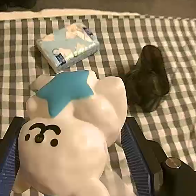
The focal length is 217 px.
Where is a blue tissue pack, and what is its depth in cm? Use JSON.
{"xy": [67, 45], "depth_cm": 28.0}
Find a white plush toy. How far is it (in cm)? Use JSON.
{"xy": [71, 135], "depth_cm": 8.5}
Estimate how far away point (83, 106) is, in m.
0.092
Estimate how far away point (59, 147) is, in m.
0.082
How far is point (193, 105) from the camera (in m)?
0.254
